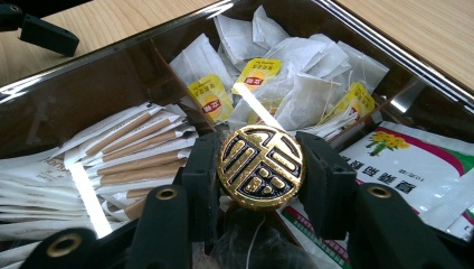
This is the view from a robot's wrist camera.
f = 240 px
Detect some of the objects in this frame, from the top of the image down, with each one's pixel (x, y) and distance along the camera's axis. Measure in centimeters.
1. white tea bag: [266, 33], 18.5 cm
2. white tea bag: [236, 36], 17.7 cm
3. white tea bag: [297, 53], 15.9 cm
4. white tea bag: [199, 59], 17.0 cm
5. white tea bag: [334, 61], 16.0 cm
6. white tea bag: [366, 70], 16.3 cm
7. white tea bag: [305, 104], 15.0 cm
8. brown white paper packet: [169, 136], 14.5 cm
9. brown white paper packet: [188, 140], 14.3 cm
10. brown white paper packet: [91, 147], 14.1 cm
11. brown white paper packet: [92, 160], 13.5 cm
12. brown white paper packet: [168, 169], 12.7 cm
13. brown white paper packet: [149, 183], 12.0 cm
14. brown white paper packet: [133, 211], 11.0 cm

